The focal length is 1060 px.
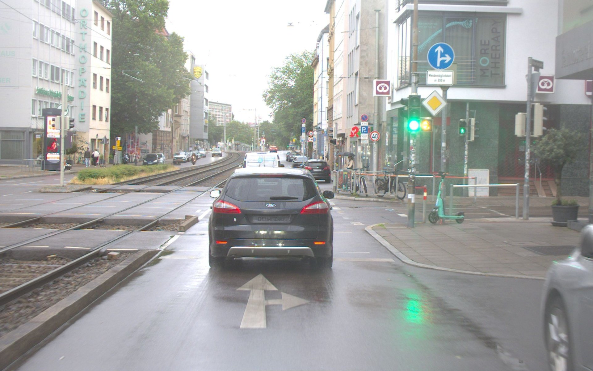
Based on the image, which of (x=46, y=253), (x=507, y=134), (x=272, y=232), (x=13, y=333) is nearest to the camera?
(x=13, y=333)

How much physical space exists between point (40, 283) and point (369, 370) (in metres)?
6.60

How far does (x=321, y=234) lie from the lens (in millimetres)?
14229

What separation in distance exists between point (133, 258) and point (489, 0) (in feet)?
91.0

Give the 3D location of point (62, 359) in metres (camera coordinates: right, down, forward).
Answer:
(-1.81, 1.37, 8.25)

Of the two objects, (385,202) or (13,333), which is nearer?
(13,333)

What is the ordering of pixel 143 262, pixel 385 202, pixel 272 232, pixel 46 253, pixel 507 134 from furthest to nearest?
1. pixel 507 134
2. pixel 385 202
3. pixel 46 253
4. pixel 143 262
5. pixel 272 232

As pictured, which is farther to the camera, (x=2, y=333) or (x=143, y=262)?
(x=143, y=262)

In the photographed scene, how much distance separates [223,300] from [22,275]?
493 centimetres

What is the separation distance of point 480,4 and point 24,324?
3391cm

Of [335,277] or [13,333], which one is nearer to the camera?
[13,333]

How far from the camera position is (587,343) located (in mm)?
6672

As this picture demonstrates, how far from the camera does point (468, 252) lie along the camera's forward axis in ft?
59.5

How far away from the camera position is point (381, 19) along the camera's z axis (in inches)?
2326

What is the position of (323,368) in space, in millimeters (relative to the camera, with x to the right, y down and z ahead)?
(216, 1385, 7892)

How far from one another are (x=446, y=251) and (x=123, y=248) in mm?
5589

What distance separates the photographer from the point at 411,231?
2300 centimetres

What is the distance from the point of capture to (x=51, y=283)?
13.9 meters

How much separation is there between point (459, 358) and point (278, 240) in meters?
5.99

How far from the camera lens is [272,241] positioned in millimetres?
14142

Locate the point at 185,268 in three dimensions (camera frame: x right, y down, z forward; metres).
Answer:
(-1.56, 1.24, 15.19)

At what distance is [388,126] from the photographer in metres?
58.8

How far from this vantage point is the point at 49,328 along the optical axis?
9104 millimetres
